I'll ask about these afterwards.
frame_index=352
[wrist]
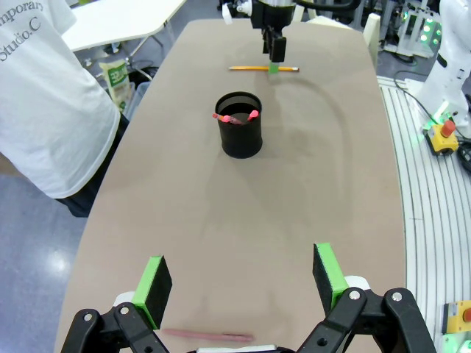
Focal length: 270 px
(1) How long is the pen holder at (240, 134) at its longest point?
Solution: 0.127 m
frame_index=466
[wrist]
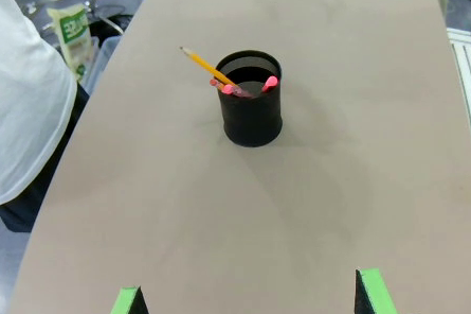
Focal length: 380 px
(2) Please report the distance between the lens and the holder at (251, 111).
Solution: 0.455 m
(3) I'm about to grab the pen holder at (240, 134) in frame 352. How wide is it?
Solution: 0.073 m
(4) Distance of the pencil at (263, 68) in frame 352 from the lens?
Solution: 0.647 m
